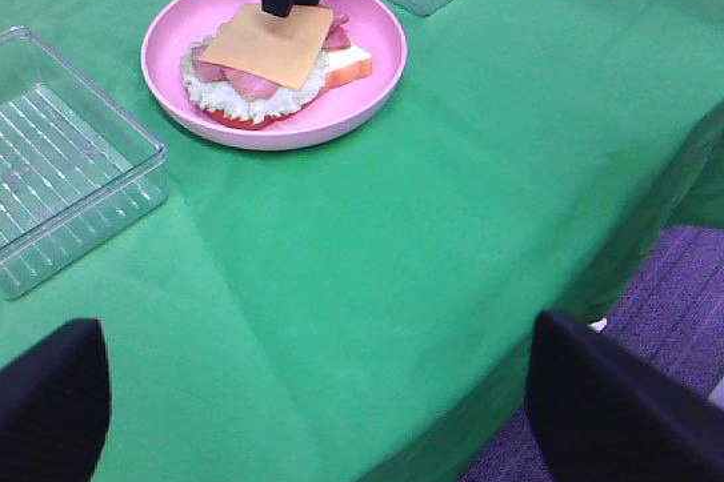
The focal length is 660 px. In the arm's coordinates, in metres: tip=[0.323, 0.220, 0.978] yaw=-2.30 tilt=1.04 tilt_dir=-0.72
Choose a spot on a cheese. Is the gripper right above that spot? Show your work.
Cheese: at (263, 44)
Where the gripper would land: below the image
Gap right in the image ≈ -0.037 m
Gap up in the image ≈ 0.361 m
Image right, in the arm's axes = (cos(yaw), sin(yaw)) = (cos(-2.30), sin(-2.30)) = (-0.666, -0.746)
Image up, in the arm's axes = (-sin(yaw), cos(yaw)) = (0.746, -0.666)
Move = gap right × image right + gap up × image up = -0.037 × (-0.666, -0.746) + 0.361 × (0.746, -0.666) = (0.294, -0.213) m
Goal = tip + move = (0.323, 0.220) + (0.294, -0.213) = (0.617, 0.007) m
Distance to move = √(0.294² + (-0.213)²) = 0.363 m
Lined up (within 0.02 m)? 0.363 ≥ 0.02, so no
